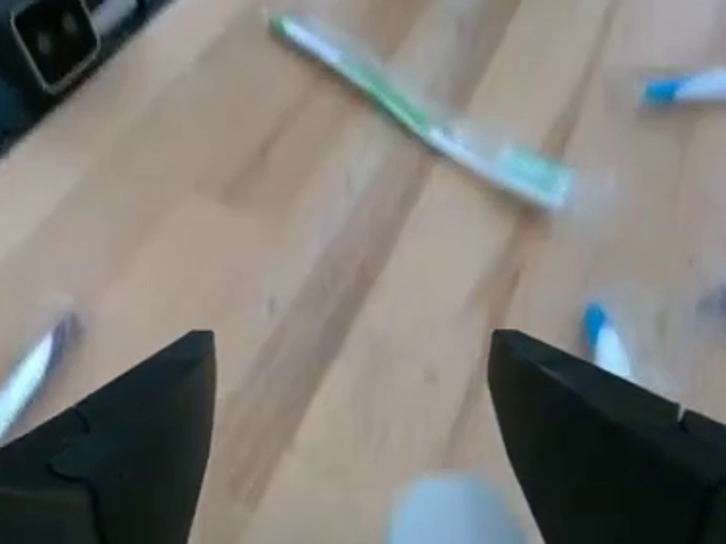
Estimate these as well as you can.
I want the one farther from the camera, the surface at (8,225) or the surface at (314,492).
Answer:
The surface at (8,225) is the more distant one.
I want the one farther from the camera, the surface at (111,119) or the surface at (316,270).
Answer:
The surface at (111,119) is the more distant one.
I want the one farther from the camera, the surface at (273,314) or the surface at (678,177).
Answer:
The surface at (678,177) is the more distant one.
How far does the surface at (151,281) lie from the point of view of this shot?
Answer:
0.235 m from the camera.
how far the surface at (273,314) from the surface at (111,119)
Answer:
About 0.140 m, straight-line.
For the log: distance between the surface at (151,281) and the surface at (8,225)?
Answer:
I'd say 0.074 m.
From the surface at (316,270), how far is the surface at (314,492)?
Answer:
Best guess: 0.083 m.
